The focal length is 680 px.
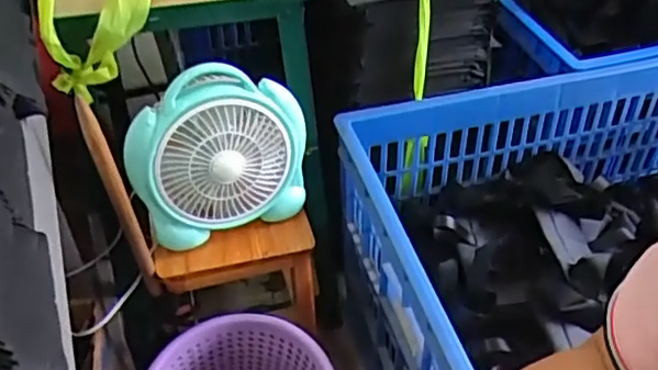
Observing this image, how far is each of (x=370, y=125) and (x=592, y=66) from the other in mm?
418

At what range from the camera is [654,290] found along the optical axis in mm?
336

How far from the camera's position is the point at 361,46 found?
109.4 centimetres

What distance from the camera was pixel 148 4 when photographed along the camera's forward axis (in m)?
0.827

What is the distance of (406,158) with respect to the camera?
1.173 m

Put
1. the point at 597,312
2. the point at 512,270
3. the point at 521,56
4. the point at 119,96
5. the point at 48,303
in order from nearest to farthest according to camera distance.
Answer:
the point at 48,303
the point at 597,312
the point at 512,270
the point at 521,56
the point at 119,96

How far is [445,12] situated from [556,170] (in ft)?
1.183

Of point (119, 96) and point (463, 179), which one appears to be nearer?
point (463, 179)

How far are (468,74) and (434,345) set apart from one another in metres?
0.567

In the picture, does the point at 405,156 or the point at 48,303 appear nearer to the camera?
the point at 48,303

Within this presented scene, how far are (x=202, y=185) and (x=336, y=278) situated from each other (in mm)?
470

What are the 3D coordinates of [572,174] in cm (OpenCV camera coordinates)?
(46.2, -2.1, 127.2)

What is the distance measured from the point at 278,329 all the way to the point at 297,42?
1.397 ft

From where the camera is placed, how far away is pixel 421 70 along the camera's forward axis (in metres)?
1.162

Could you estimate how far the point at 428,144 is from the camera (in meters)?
1.149

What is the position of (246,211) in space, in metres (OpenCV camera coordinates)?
(-0.115, 0.037, 0.955)

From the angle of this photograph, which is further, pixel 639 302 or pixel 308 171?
pixel 308 171

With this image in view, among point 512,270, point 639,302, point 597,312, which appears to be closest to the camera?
point 639,302

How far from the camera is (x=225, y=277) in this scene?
0.961m

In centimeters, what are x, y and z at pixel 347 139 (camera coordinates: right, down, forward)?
(2.9, -7.0, 105.5)

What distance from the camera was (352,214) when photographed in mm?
1136

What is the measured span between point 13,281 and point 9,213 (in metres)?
0.068

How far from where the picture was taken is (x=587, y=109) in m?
1.192
